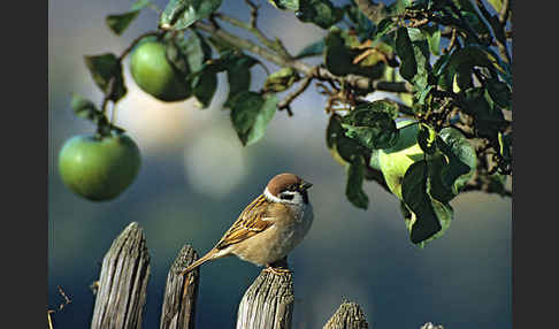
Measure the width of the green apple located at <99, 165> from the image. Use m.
0.076
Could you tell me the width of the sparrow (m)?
0.063
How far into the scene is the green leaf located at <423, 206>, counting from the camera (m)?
0.700
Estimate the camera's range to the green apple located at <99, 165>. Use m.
0.855
